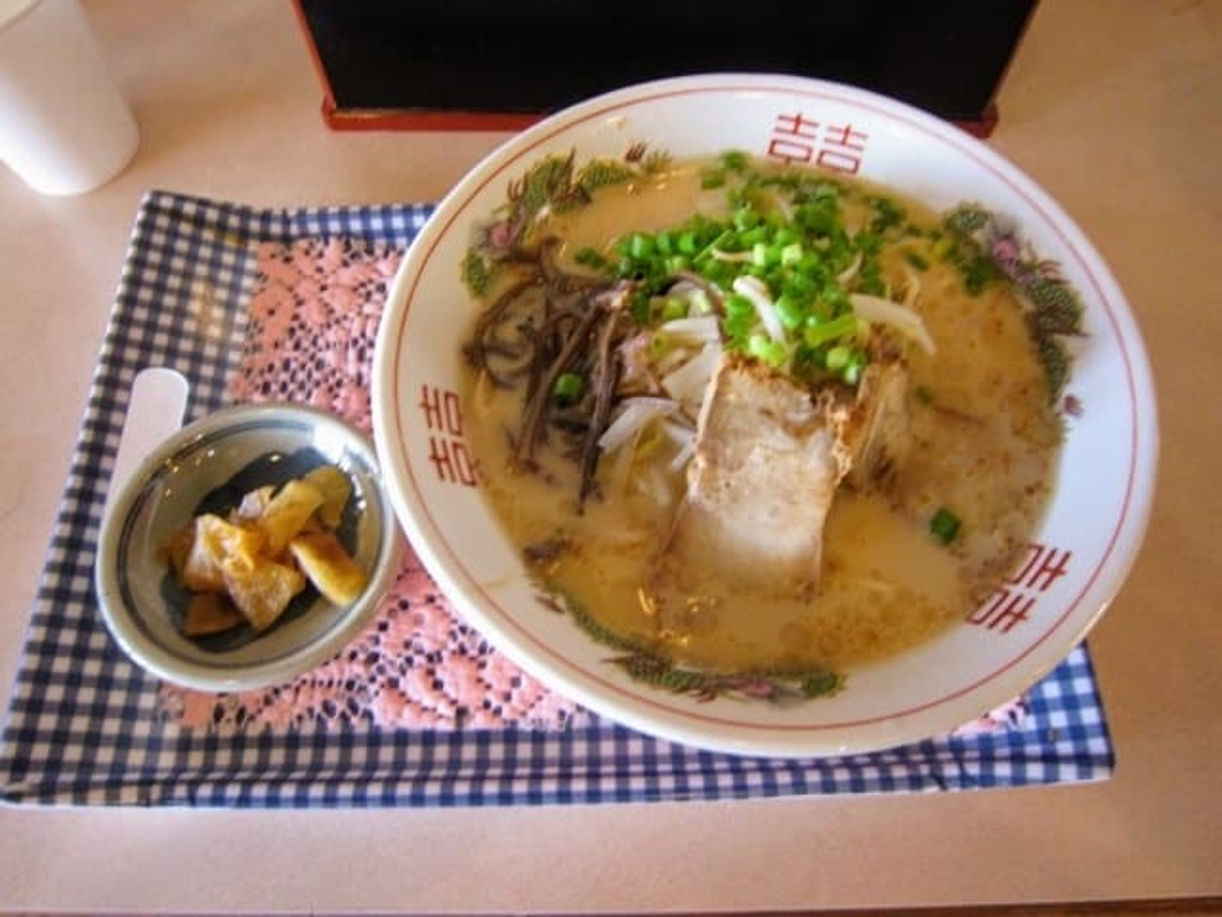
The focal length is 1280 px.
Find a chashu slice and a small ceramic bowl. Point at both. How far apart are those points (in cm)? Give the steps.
Chashu slice: at (753, 491), depth ≈ 33.7 cm
Small ceramic bowl: at (218, 480), depth ≈ 38.0 cm
Offset in the image plane ≈ 15.3 cm
Depth offset = 38.0 - 33.7 = 4.3 cm
Distance = √(offset in the image plane² + depth offset²) = √(15.3² + 4.3²) = 15.9 cm
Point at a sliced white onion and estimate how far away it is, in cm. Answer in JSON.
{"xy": [894, 318], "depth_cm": 36.4}
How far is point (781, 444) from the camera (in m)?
0.331
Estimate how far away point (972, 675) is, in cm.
31.1
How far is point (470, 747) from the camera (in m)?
0.348
